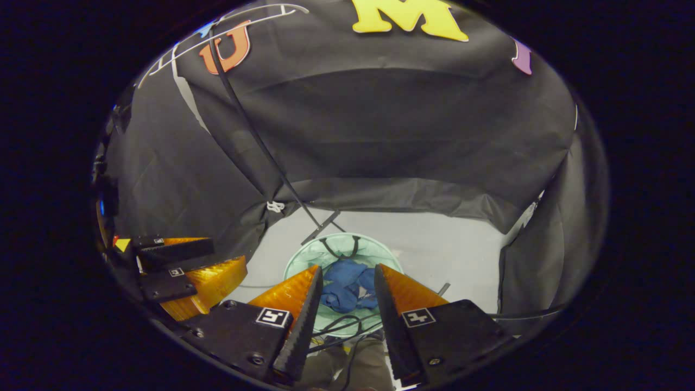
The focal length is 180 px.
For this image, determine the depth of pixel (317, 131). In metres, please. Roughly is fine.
~0.61 m.
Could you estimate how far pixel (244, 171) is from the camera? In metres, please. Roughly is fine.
~0.78 m.
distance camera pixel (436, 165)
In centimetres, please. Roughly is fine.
~67 cm.
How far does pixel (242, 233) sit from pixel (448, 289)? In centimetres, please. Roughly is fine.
~122 cm.
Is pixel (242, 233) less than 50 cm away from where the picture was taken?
No.
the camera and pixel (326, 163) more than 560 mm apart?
Yes.
